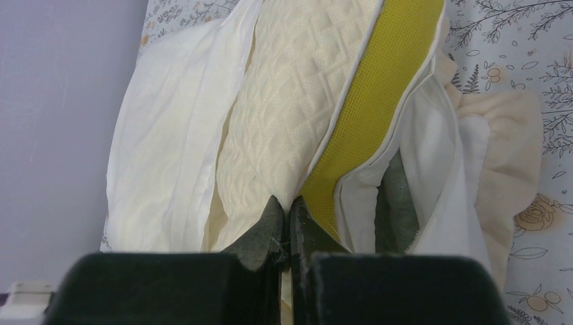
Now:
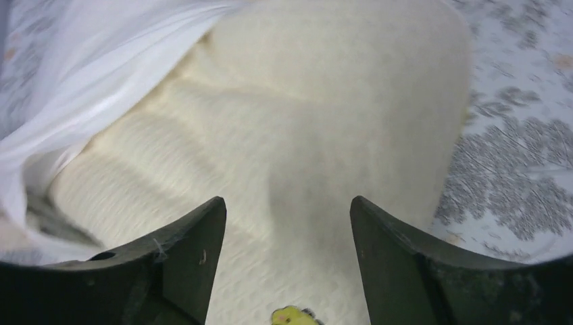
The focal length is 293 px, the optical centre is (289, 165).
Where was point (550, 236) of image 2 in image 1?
out of view
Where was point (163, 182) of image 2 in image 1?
hidden
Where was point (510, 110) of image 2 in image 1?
out of view
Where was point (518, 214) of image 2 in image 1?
out of view
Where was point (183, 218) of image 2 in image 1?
on the gripper
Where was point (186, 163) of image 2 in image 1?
hidden
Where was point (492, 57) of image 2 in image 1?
out of view
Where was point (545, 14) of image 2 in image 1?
out of view
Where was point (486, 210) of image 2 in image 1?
out of view
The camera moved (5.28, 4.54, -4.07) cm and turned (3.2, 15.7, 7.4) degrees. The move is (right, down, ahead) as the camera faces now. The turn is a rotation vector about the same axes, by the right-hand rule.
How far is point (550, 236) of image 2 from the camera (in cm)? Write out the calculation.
In image 1: out of view, so can't triangulate
Depth by eye ≈ 23.8 cm
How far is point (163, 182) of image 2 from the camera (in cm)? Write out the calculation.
In image 1: hidden, so can't triangulate
Depth by eye ≈ 25.8 cm
